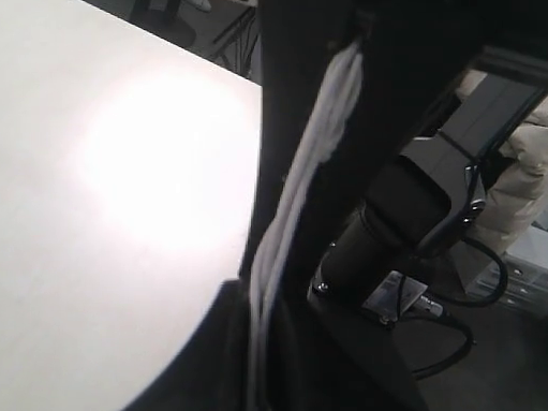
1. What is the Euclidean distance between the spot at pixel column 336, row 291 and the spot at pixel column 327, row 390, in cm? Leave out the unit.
48.2
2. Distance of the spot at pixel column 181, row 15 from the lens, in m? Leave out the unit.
2.762
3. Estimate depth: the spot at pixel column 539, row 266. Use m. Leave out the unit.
2.225
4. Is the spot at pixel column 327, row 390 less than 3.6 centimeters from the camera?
No.
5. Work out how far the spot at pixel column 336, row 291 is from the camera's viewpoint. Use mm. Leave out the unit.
550
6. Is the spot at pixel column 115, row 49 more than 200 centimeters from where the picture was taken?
No.
